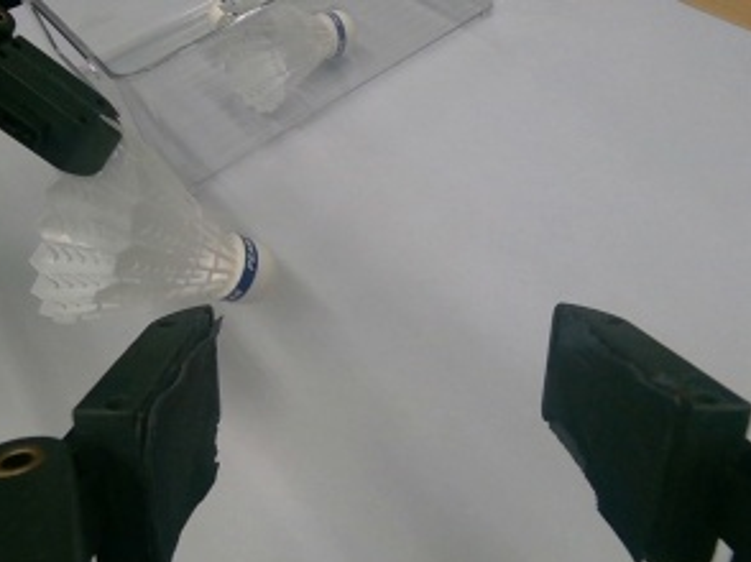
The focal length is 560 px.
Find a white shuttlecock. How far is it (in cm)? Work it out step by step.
Location: (131, 251)
Edge pixels: (135, 138), (156, 302)
Size in the image = √((156 − 135)² + (302 − 138)²) = 165 px
Real size ≈ 5.5 cm
Depth = focal length × real size / size in the image = 560 × 5.5 / 165 = 18.7 cm
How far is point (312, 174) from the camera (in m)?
0.304
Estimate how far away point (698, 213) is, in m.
0.270
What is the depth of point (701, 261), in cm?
25.6
